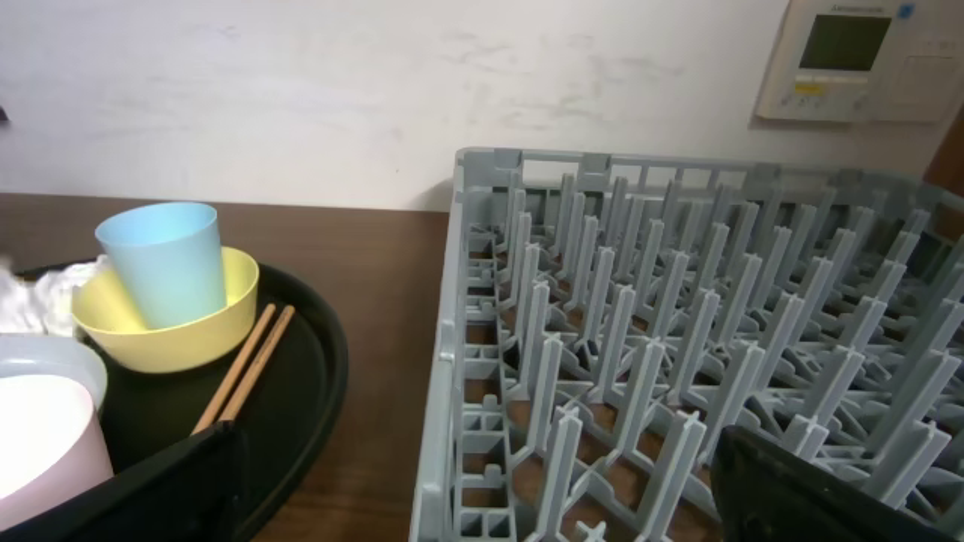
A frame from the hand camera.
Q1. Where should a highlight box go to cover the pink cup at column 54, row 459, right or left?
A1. Left

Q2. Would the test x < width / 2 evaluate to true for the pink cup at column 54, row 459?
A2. Yes

